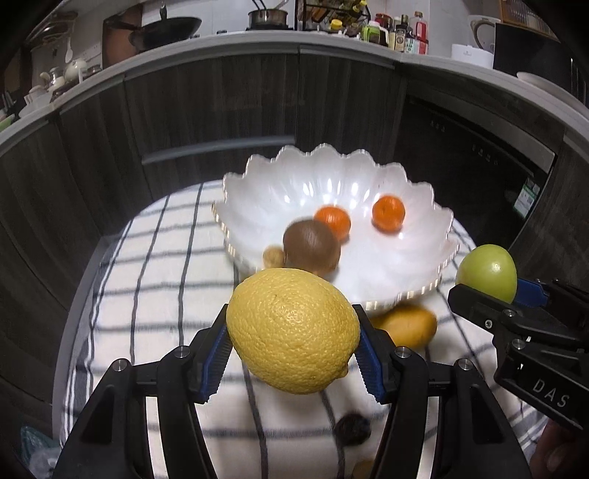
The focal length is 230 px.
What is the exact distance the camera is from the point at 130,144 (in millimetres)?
607

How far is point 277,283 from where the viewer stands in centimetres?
8.7

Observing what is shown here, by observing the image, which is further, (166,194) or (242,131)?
(166,194)

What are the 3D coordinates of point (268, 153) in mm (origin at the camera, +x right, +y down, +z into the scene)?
(-85, -354, 768)

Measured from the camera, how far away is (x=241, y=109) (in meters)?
0.635

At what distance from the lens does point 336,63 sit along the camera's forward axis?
54.9 centimetres

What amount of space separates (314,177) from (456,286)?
282 mm

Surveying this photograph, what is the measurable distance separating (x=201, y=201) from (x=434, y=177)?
68.2 centimetres

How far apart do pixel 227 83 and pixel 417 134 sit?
66.0cm

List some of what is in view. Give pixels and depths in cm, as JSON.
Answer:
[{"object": "apple", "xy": [486, 272], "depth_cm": 9.6}, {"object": "white scalloped bowl", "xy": [416, 268], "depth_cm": 23.6}, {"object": "dark cherry", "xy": [351, 429], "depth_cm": 12.3}, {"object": "mango", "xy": [405, 325], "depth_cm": 17.4}, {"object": "yellow lemon", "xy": [292, 329], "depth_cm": 7.4}]

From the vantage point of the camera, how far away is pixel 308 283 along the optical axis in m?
0.089

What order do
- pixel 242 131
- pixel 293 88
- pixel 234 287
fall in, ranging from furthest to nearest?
pixel 242 131 > pixel 293 88 > pixel 234 287

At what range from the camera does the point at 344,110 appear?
684 mm

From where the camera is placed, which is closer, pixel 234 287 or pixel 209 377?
pixel 209 377

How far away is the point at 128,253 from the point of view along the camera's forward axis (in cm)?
26.3

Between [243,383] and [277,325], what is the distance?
0.132m

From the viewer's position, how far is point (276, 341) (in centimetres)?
7.4

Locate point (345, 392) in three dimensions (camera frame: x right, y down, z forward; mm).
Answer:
(46, 121, 163)
